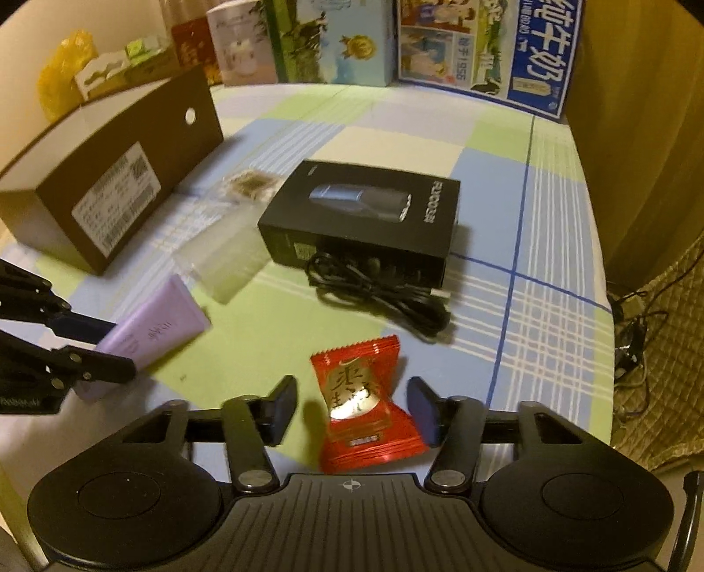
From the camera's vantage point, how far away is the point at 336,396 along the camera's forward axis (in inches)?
5.25

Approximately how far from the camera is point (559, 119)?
366mm

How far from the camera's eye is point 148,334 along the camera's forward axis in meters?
0.181

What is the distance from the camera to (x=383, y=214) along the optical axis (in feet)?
0.659

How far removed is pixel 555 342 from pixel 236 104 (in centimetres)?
55.1

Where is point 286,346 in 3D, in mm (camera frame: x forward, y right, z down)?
(200, -40, 26)

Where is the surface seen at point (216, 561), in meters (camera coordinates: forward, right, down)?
(0.035, -0.020, 0.038)

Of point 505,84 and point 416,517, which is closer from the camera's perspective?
point 416,517

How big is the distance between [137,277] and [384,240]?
0.707 ft

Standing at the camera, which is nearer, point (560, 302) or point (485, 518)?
point (485, 518)

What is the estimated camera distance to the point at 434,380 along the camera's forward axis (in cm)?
18.2

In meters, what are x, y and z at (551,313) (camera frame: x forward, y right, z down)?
(0.200, 0.140, 0.006)

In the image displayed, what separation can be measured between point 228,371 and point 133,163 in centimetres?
23.4

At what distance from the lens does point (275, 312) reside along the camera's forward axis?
0.709 ft

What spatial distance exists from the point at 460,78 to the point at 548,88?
13.8cm

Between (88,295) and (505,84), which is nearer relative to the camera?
(88,295)

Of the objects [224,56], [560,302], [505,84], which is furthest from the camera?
[224,56]

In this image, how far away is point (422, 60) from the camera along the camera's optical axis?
1.329 feet

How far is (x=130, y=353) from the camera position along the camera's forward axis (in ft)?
0.573

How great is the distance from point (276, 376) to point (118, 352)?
4.12 inches

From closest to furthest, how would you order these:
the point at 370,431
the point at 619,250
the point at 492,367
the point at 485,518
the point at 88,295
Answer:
1. the point at 485,518
2. the point at 370,431
3. the point at 492,367
4. the point at 88,295
5. the point at 619,250

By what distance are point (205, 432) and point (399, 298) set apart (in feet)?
0.447

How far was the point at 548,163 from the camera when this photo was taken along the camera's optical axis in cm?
30.6
